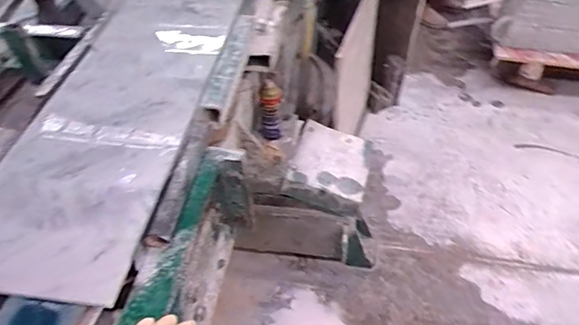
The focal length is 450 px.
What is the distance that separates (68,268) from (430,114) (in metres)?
1.640

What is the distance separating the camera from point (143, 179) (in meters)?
0.762

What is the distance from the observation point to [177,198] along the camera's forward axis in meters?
0.717

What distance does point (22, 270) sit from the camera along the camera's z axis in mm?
635

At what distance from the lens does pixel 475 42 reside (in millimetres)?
2226

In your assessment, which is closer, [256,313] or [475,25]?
[256,313]

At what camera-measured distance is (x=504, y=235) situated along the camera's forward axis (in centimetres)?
150.3

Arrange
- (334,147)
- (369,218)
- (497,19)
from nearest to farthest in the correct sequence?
(334,147) → (369,218) → (497,19)

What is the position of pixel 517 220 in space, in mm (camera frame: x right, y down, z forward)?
(782, 200, 1534)

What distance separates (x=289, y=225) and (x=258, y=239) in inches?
4.72

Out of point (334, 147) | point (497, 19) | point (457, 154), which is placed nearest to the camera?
point (334, 147)

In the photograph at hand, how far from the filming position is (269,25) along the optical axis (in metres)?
1.183

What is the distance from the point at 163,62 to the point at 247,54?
195mm

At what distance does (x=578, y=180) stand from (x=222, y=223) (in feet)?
4.599

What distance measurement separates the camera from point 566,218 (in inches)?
60.53

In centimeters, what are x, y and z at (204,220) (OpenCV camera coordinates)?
(-16.0, 11.0, 84.3)

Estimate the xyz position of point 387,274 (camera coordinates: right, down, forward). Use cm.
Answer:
(31.1, 35.7, 141.8)

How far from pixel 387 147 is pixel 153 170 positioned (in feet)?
3.938

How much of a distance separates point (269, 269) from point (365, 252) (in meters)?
0.312

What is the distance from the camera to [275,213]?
1291mm

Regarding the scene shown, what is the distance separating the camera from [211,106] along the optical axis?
88.1 centimetres

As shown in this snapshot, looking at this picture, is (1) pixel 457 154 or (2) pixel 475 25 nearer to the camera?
(1) pixel 457 154

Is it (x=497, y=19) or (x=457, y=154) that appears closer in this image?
(x=457, y=154)
